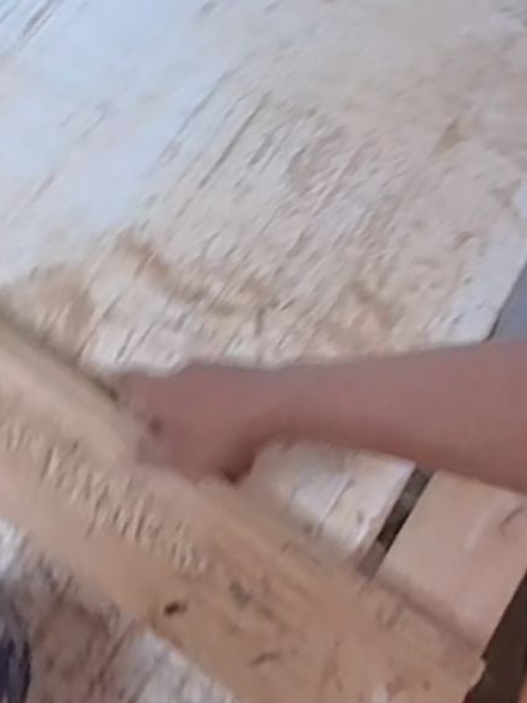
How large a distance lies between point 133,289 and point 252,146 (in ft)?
0.51

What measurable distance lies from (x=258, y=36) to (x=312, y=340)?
0.28 meters

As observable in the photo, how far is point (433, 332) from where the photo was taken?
0.63m

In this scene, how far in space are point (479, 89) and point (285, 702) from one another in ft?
1.60

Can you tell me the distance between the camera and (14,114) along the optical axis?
707 millimetres

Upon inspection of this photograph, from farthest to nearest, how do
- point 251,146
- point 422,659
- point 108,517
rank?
point 251,146
point 108,517
point 422,659

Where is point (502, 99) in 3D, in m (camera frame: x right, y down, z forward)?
(0.202, -0.213, 0.664)

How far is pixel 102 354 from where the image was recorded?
655 mm

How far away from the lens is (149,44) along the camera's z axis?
0.70 meters

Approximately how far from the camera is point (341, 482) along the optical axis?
611mm

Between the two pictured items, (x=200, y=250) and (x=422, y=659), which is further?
(x=200, y=250)

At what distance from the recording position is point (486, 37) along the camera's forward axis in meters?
0.68

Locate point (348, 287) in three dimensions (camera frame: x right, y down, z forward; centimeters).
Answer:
(6.7, -5.1, 64.4)

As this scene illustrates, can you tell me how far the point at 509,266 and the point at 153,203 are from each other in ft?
0.95

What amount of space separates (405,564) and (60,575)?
239 mm

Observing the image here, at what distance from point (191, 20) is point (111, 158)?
144 mm

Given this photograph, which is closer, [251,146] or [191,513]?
[191,513]

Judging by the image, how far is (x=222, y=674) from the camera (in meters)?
0.57

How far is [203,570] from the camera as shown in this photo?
1.919ft

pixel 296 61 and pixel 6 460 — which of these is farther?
pixel 296 61

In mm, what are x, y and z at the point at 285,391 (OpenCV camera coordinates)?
(13, 22, 473)

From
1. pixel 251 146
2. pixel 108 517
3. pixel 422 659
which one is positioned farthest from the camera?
pixel 251 146

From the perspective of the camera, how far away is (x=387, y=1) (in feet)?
2.28
